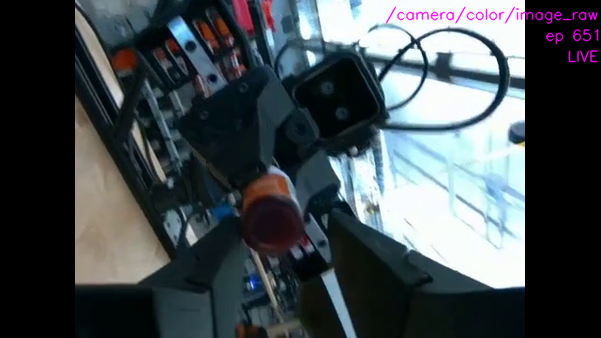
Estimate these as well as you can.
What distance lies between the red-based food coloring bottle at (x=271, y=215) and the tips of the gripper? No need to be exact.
18 mm.
